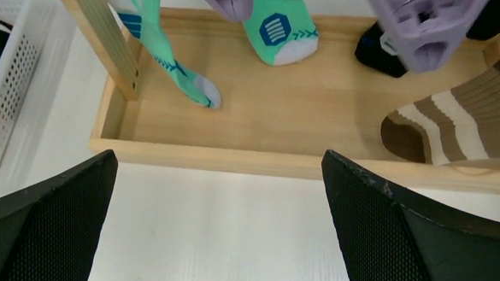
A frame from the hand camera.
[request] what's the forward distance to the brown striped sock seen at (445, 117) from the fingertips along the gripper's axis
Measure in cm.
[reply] Roughly 11.3 cm.
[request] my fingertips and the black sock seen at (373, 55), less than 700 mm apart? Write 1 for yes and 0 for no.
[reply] 1
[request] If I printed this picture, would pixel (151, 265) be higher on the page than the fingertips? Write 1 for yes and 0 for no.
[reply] 0.
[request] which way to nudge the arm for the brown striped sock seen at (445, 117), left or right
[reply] From what I can see, right.
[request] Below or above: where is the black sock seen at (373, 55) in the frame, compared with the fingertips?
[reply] The black sock seen at (373, 55) appears above the fingertips in the frame.
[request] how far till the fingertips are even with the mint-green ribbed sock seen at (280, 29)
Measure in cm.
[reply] Close to 32.0 cm.
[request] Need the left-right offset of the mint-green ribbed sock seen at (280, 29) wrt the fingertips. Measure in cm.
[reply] Roughly 8.3 cm right for the mint-green ribbed sock seen at (280, 29).
